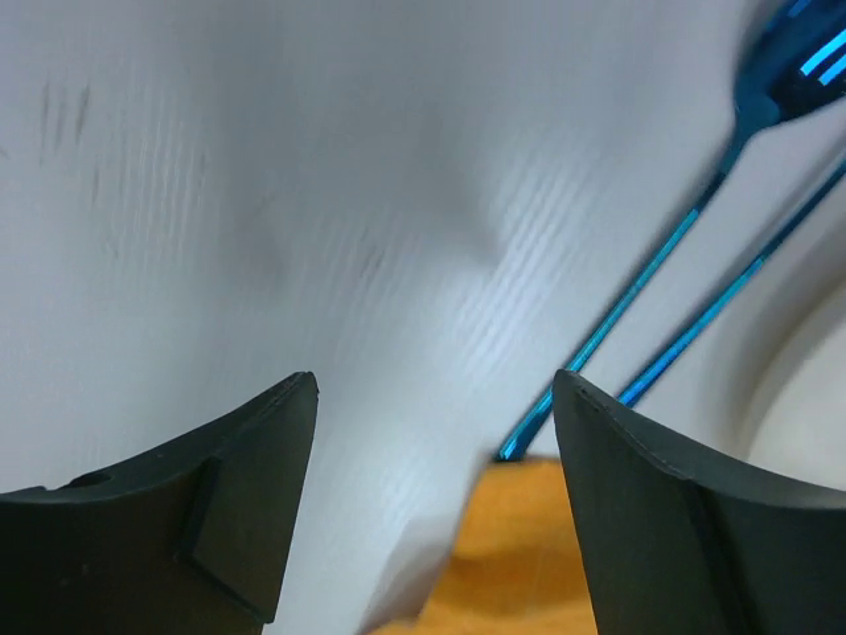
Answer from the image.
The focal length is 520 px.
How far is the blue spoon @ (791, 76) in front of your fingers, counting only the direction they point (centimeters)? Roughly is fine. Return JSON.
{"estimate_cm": 7}
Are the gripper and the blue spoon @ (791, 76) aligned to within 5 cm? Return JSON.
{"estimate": false}
